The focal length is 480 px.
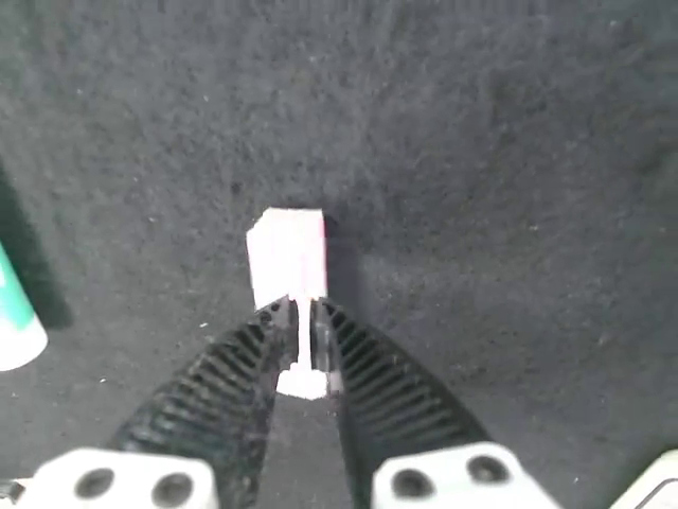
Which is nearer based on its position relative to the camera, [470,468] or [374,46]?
[470,468]

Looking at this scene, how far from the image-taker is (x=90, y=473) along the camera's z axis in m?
0.074

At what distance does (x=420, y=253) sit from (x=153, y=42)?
0.286 ft

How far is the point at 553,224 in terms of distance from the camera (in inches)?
4.94

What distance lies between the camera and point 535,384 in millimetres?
159

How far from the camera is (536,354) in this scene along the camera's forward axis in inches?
5.97

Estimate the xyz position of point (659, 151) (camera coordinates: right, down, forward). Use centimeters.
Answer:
(7.5, -2.3, 11.1)

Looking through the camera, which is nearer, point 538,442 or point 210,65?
point 210,65

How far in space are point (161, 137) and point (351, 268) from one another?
0.064 metres

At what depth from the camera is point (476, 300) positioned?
5.64 inches

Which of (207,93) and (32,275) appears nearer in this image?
(207,93)

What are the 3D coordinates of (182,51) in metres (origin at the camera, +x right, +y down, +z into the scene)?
(-0.036, -0.047, 0.115)

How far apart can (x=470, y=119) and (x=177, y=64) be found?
7.2cm

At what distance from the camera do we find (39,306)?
0.567 feet

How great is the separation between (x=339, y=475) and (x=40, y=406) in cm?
13.3

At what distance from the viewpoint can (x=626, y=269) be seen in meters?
0.130

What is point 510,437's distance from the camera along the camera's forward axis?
0.582ft
